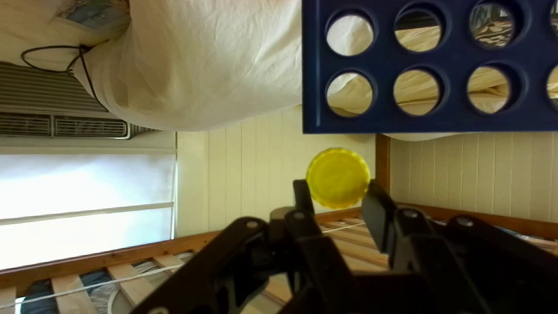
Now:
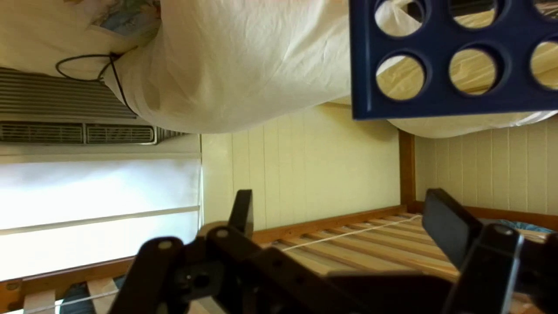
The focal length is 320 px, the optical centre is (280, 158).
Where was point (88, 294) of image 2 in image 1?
[52, 291]
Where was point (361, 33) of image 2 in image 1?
[312, 50]
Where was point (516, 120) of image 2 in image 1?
hidden
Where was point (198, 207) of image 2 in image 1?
[171, 204]
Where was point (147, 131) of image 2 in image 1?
[120, 125]
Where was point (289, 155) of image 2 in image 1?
[267, 153]
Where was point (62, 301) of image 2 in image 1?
[23, 298]
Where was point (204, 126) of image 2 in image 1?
[174, 125]
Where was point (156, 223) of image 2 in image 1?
[128, 219]
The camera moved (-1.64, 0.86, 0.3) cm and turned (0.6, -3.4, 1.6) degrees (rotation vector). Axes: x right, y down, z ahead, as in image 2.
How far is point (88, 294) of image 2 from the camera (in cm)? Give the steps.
Match in image 1: (52, 291)
Lens distortion: small
Without the rotation = (52, 291) rotated by (-0.6, 3.4, -1.6) degrees = (82, 296)
Shift in x = 82 - 88 = -6 px, too small to triangulate
Estimated depth: about 87.8 cm
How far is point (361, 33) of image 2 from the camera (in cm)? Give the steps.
Match in image 1: (312, 50)
Lens distortion: small
Without the rotation = (312, 50) rotated by (-0.6, 3.4, -1.6) degrees = (328, 52)
Shift in x = 328 - 361 = -33 px
Pixels from centre = 328 - 280 = 48 px
Depth = (focal length * move right - pixels from centre * move ahead) / shift = (320 * (-1.64) - 48 * 0.3) / (-33) = (-524.8 - 14.4) / (-33) = -539.2 / (-33) = 16.3 cm
